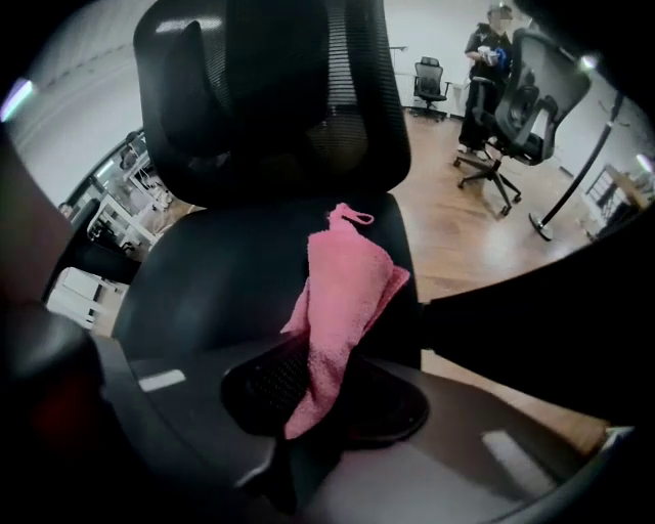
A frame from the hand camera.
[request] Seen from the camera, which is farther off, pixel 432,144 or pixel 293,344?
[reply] pixel 432,144
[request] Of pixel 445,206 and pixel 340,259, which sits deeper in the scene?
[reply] pixel 445,206
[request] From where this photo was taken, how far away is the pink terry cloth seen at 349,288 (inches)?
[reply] about 3.8 inches
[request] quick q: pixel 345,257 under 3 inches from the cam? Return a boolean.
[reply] false
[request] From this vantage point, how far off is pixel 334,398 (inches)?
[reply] about 3.3 inches
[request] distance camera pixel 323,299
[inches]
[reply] about 3.9 inches
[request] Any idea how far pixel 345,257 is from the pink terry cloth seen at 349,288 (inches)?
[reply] about 0.8 inches
